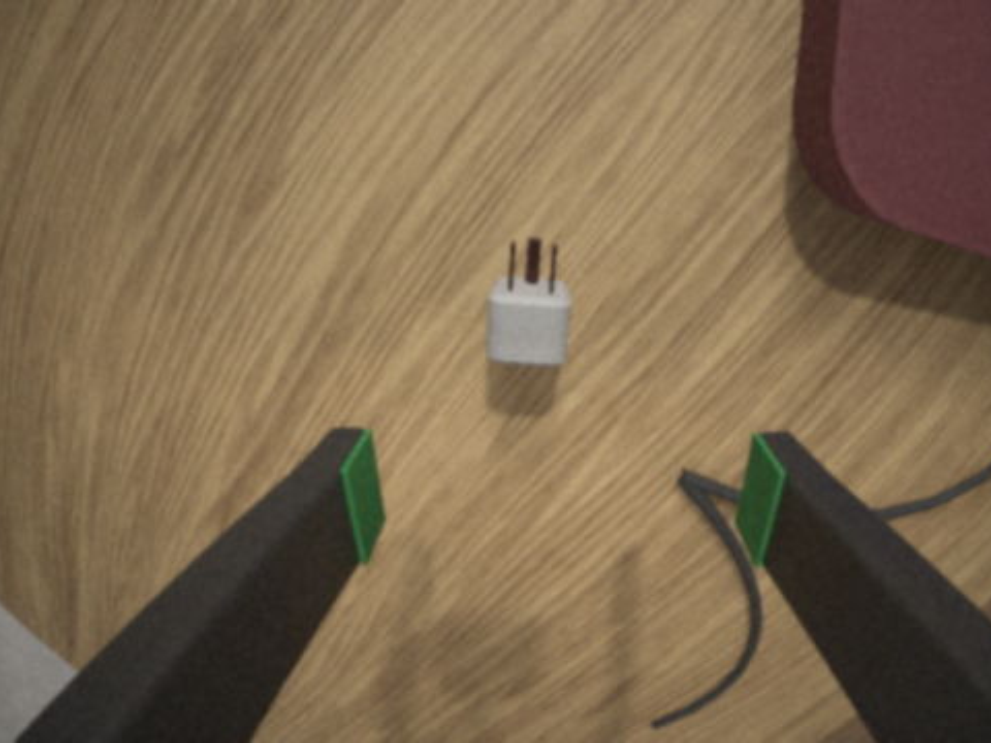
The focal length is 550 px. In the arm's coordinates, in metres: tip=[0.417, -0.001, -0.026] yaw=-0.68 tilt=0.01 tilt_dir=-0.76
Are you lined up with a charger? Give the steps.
Charger: pixel (529, 314)
Going straight down, the gripper lands at: (556, 366)
Offset right in the picture: about -0.009 m
Offset up in the picture: about 0.017 m
Picture right, in the arm's axes = (cos(yaw), sin(yaw)) = (cos(-0.68), sin(-0.68)) = (0.778, -0.629)
Picture up, in the arm's axes = (-sin(yaw), cos(yaw)) = (0.629, 0.778)
Move = offset right * picture right + offset up * picture up = -0.009 * (0.778, -0.629) + 0.017 * (0.629, 0.778) = (0.004, 0.019) m
Target = tip + move = (0.417, -0.001) + (0.004, 0.019) = (0.421, 0.018) m
Length of the move = sqrt(0.004^2 + 0.019^2) = 0.019 m
Lined up (within 0.02 m)? 0.019 < 0.02, so yes
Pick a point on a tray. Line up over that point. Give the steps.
Tray: pixel (973, 122)
Going straight down, the gripper lands at: (556, 366)
Offset right in the picture: about 0.171 m
Offset up in the picture: about 0.099 m
Picture right, in the arm's axes = (cos(yaw), sin(yaw)) = (cos(-0.68), sin(-0.68)) = (0.778, -0.629)
Picture up, in the arm's axes = (-sin(yaw), cos(yaw)) = (0.629, 0.778)
Move = offset right * picture right + offset up * picture up = 0.171 * (0.778, -0.629) + 0.099 * (0.629, 0.778) = (0.195, -0.031) m
Target = tip + move = (0.417, -0.001) + (0.195, -0.031) = (0.612, -0.032) m
Length of the move = sqrt(0.195^2 + (-0.031)^2) = 0.197 m
Lined up to begin with (within 0.02 m)? 0.197 >= 0.02, so no
